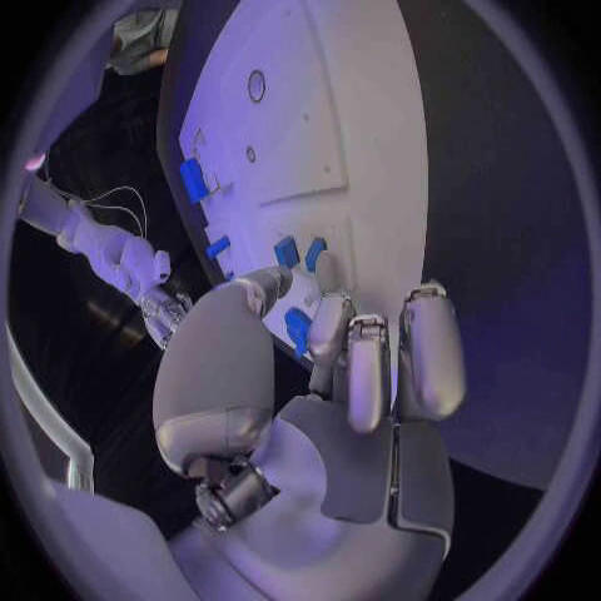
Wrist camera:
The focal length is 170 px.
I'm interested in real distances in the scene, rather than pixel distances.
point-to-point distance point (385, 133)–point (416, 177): 2.6 centimeters.
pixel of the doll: Doll not found.
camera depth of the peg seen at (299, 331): 23.3 centimeters.
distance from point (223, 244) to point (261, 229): 10.1 centimeters.
